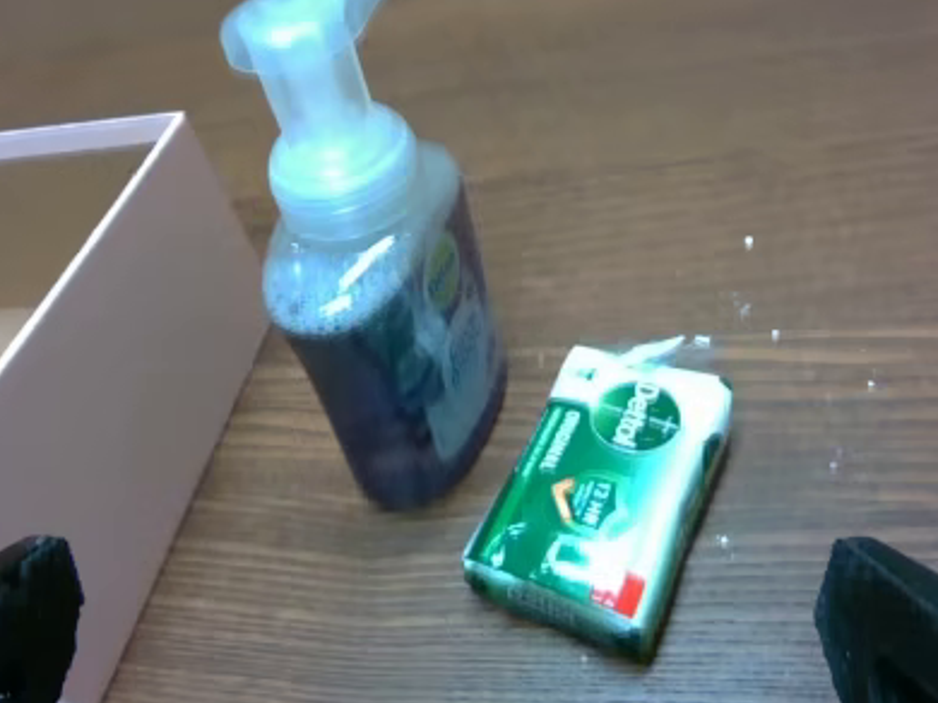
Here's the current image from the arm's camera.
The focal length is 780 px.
the green soap bar at column 576, row 550 lateral offset: right by 3.8 centimetres
the bottle at column 373, row 263 left-right offset: left by 1.8 centimetres
TCP to the green soap bar at column 576, row 550 along tool axis: 9.8 centimetres
axial distance tip to the bottle at column 373, row 263: 12.6 centimetres
